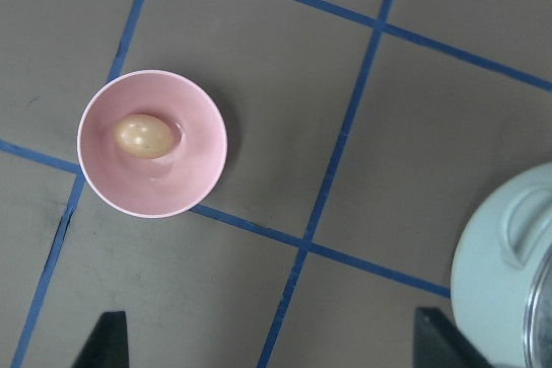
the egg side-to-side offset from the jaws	Left 9.8 cm
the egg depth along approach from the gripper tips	31.4 cm
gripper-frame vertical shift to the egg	Up 4.1 cm
